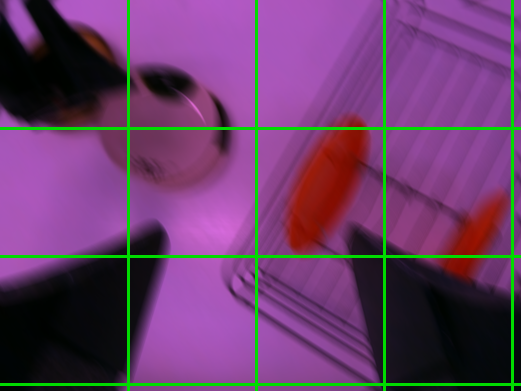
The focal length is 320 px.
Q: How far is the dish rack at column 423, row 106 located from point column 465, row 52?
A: 0.092 meters
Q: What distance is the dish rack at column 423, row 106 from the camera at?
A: 0.405 meters
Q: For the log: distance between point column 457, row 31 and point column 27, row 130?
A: 0.618 meters
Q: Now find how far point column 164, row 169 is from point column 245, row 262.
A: 0.164 meters
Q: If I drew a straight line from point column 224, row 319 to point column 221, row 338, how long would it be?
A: 0.022 meters
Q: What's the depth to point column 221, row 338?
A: 0.383 meters
